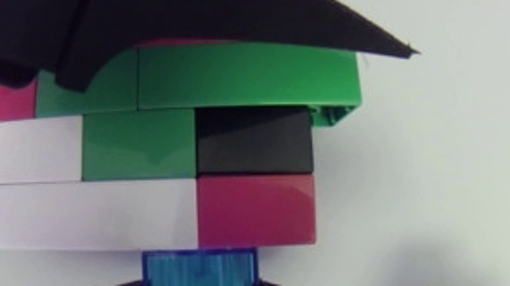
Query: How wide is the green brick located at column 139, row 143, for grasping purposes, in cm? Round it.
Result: 2cm
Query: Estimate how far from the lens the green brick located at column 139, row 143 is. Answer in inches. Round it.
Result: 4in
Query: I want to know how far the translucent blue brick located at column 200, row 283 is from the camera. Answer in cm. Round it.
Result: 10cm
